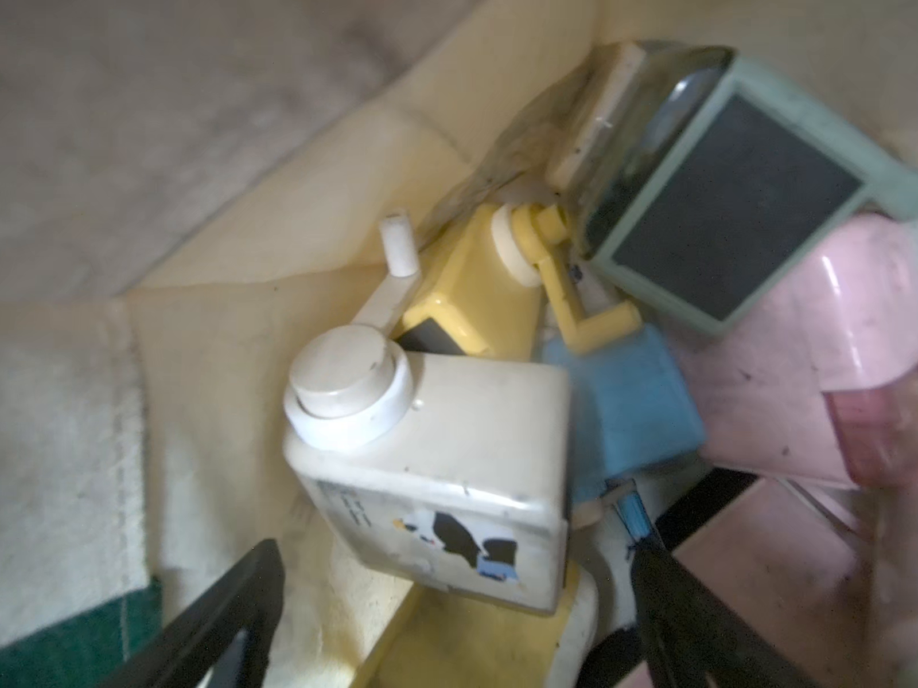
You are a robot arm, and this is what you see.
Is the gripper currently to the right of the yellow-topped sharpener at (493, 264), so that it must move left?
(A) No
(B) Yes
A
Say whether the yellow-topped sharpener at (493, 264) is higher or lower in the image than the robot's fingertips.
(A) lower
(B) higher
B
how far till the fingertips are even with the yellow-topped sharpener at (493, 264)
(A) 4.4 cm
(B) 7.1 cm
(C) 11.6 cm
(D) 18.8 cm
B
